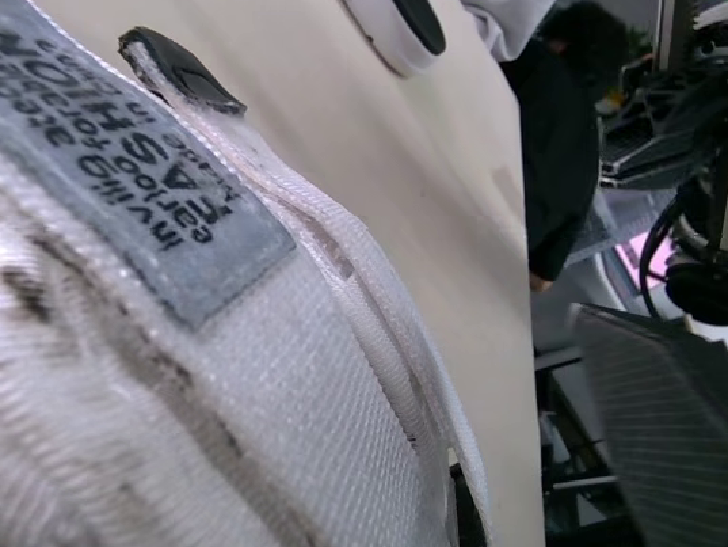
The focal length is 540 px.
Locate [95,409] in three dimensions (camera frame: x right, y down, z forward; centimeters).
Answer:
(-3.3, 1.7, 6.4)

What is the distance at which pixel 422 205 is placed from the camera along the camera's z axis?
0.941 ft

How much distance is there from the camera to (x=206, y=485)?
6.7 cm

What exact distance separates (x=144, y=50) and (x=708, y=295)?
371 mm

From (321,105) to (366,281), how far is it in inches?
6.25

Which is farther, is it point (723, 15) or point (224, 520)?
point (723, 15)

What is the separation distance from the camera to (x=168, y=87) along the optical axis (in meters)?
0.131

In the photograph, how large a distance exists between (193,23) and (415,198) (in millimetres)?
142

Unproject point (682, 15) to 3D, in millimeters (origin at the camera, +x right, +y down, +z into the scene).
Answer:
(114, -92, 193)

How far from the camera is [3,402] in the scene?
6.1 cm

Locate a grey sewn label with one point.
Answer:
[105, 133]

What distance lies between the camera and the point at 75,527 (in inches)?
2.35

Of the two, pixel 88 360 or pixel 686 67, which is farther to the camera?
pixel 686 67

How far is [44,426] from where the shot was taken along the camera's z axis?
0.061 m

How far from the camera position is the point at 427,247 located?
0.273 metres

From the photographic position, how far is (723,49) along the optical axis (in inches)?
7.65
